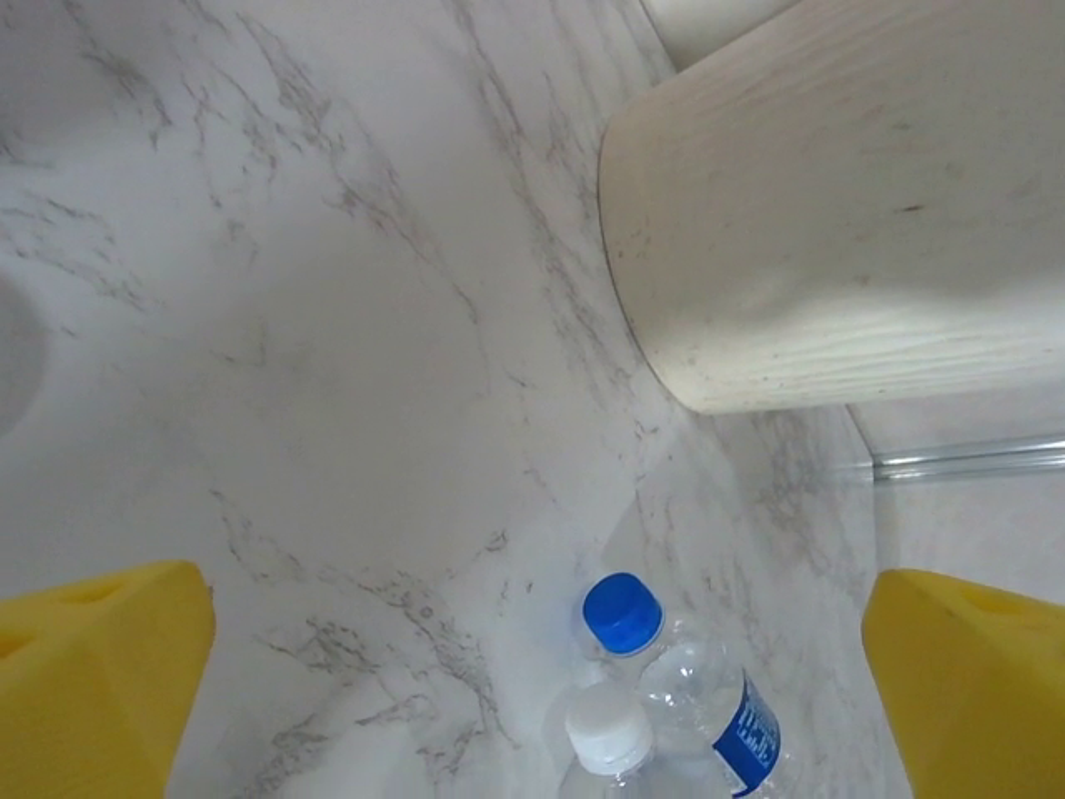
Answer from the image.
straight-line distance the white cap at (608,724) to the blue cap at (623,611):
4.4 cm
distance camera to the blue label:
28.2 cm
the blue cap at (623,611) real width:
2.9 cm
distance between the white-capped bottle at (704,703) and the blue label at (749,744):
3.2 cm
